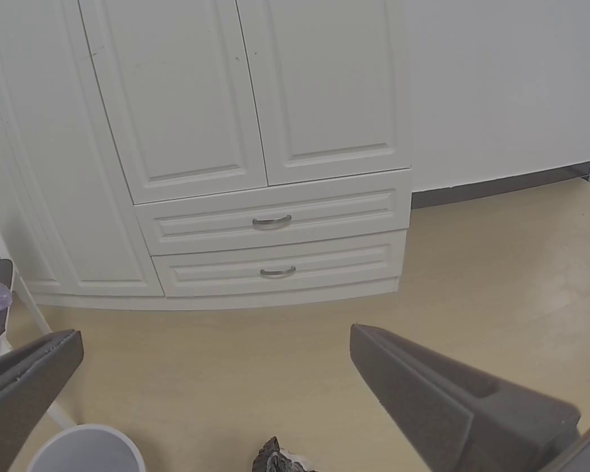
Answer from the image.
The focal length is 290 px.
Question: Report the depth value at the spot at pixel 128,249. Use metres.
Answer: Approx. 0.841 m

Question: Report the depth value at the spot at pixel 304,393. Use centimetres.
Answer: Approx. 74.2 cm

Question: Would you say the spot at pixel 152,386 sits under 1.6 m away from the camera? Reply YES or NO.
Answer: YES

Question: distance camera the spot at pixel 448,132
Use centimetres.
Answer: Approx. 132.1 cm

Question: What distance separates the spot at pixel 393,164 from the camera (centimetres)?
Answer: Approx. 77.6 cm

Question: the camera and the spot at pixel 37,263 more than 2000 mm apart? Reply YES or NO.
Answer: NO

